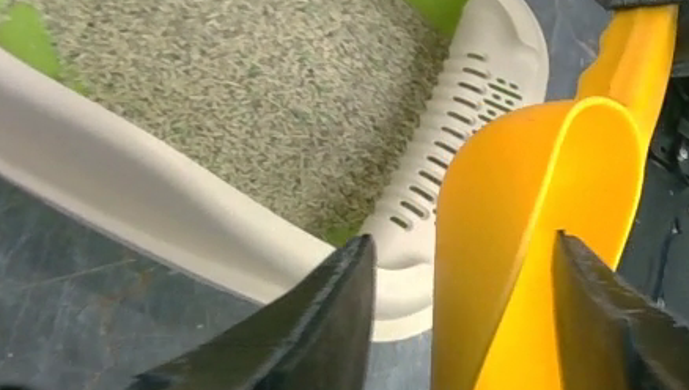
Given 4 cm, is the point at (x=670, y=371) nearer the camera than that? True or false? false
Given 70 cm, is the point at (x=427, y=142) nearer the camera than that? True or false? true
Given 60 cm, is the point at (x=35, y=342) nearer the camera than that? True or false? true
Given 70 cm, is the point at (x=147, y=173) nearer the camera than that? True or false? true
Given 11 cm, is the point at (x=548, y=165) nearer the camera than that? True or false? false
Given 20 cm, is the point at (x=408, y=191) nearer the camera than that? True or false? false
